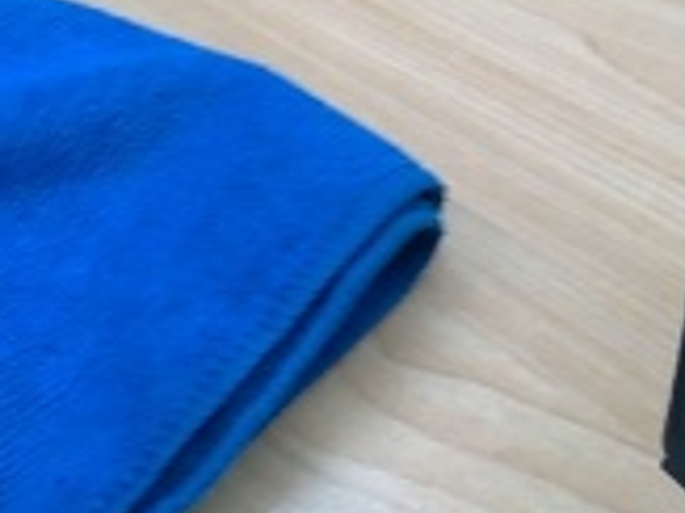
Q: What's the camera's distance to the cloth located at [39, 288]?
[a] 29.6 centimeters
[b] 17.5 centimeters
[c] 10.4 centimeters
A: [b] 17.5 centimeters
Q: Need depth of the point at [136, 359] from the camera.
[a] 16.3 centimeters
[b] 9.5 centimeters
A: [a] 16.3 centimeters
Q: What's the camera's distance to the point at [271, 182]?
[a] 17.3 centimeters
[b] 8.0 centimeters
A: [a] 17.3 centimeters
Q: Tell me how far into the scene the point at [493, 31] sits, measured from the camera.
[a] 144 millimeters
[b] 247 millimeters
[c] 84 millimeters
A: [b] 247 millimeters
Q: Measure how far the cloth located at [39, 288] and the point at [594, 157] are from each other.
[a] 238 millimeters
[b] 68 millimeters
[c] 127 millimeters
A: [c] 127 millimeters
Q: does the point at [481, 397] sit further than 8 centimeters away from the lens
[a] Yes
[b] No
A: [a] Yes
